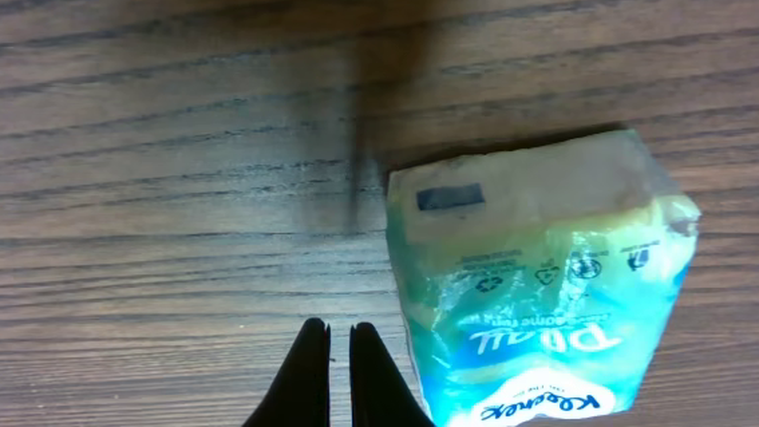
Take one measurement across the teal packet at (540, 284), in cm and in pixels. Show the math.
Actual size ≈ 5.1 cm
Opposite edges: (401, 308), (689, 259)
Apparent size = √((689 - 401)² + (308 - 259)²) = 292 px
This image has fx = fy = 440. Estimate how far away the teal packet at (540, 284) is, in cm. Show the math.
Distance from the camera = focal length × actual size / apparent size = 440 × 5.1 / 292 = 7.7 cm
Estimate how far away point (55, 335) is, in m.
0.126
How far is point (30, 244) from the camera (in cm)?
10.4
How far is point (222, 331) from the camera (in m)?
0.128
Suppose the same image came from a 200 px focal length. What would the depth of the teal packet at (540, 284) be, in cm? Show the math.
Distance from the camera = focal length × actual size / apparent size = 200 × 5.1 / 292 = 3.5 cm
